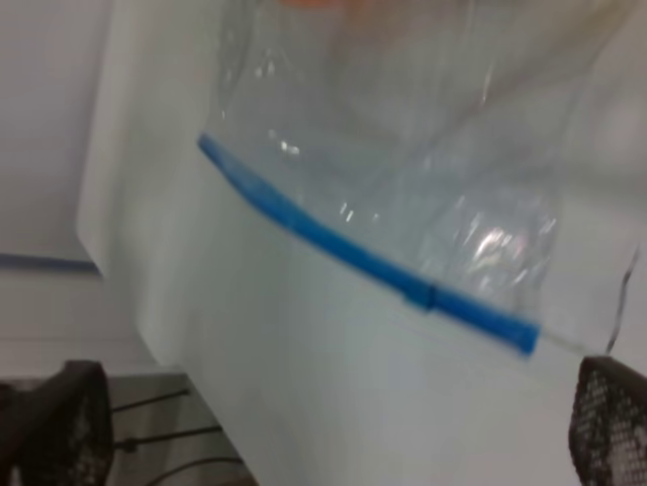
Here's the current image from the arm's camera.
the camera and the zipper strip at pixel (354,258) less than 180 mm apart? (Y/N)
N
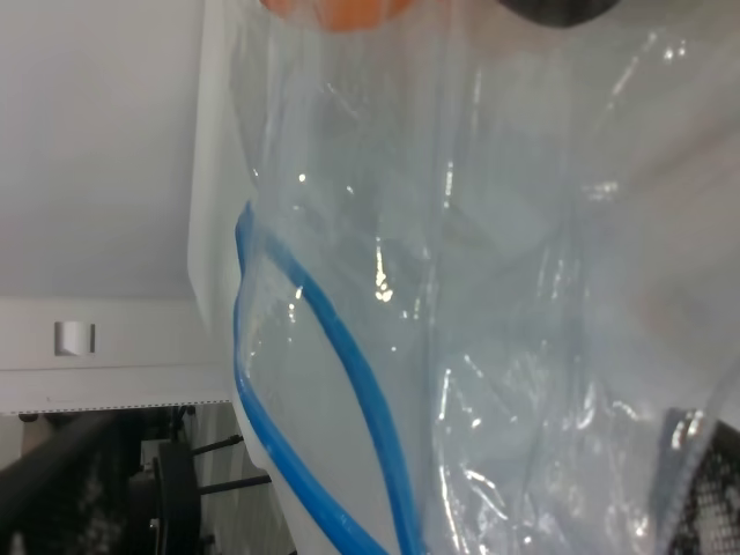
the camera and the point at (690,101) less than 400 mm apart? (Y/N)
Y
